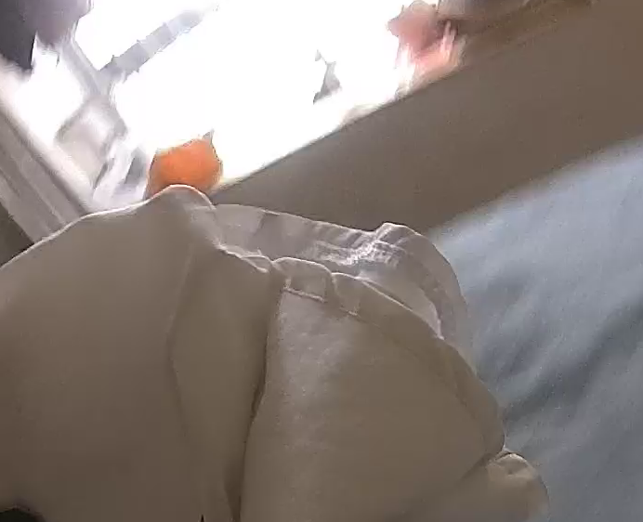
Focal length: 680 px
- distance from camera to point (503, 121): 1533 mm
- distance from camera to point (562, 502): 425 mm
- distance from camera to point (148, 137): 2251 mm
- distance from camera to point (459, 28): 1602 mm
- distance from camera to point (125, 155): 2174 mm
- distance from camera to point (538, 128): 1512 mm
